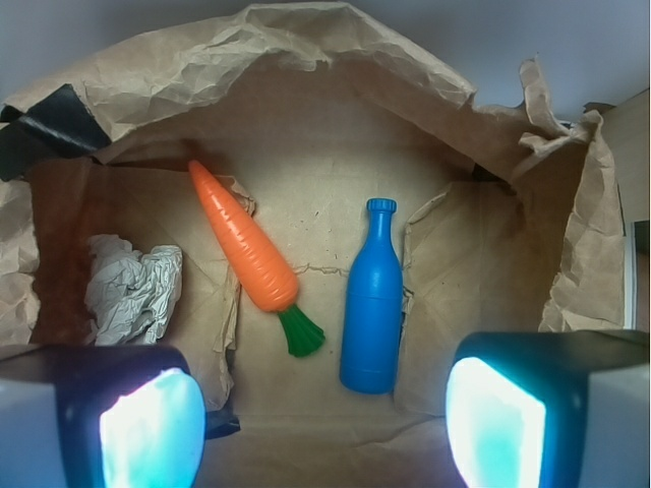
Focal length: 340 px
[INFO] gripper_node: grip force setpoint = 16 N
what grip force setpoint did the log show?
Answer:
16 N
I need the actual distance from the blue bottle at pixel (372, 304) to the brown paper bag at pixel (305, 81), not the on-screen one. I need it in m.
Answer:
Roughly 0.125m in a straight line.
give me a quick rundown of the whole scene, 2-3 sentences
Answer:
The view looks down into a container of torn, wrinkled brown paper. A plastic-looking orange carrot with a green top and a blue bottle lie in the middle, with a crumpled pale grey wad on the left. Two gripper fingers with glowing bluish-white pads show at the bottom corners.
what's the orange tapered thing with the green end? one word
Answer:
Carrot
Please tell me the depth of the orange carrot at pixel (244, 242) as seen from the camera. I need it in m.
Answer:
The orange carrot at pixel (244, 242) sits about 0.183m away.
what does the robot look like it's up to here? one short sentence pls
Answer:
It seems to be reaching into a paper-lined container to pick up an item.
